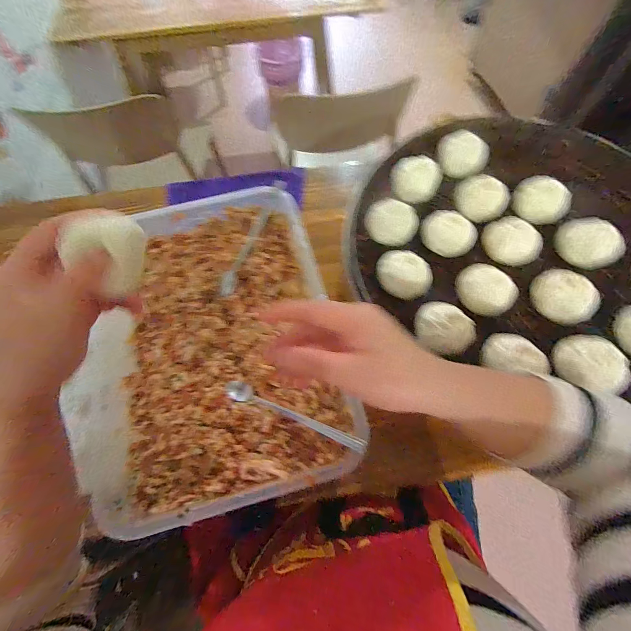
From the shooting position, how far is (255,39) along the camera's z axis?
5.863 ft

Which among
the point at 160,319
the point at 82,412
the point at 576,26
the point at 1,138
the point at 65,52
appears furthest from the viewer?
the point at 576,26

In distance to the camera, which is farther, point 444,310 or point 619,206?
point 619,206

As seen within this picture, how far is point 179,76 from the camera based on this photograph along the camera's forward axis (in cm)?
172.4

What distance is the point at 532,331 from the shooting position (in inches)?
15.81

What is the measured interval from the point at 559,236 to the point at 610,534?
0.402m

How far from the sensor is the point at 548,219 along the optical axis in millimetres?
442

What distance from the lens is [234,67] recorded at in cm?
186.4

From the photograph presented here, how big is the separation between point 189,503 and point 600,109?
2252 mm

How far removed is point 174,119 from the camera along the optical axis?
181.6 centimetres

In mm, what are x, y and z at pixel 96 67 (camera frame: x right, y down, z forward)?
(-954, -1080, 1292)

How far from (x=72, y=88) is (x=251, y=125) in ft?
3.762

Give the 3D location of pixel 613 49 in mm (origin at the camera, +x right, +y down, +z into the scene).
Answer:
(1297, -1157, 1290)

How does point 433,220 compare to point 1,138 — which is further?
point 1,138

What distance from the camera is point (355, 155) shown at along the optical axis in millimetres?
895

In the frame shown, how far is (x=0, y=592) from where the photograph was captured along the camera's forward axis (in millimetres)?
213

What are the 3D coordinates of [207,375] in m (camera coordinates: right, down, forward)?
(-0.137, 0.076, 0.376)

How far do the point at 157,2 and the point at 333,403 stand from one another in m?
2.711

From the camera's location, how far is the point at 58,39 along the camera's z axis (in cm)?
110.3

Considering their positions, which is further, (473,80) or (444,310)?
(473,80)

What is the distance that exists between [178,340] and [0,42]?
3.918 feet

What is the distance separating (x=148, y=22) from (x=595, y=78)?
243.6 centimetres

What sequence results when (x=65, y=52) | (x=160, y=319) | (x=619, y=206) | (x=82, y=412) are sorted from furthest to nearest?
1. (x=65, y=52)
2. (x=619, y=206)
3. (x=160, y=319)
4. (x=82, y=412)
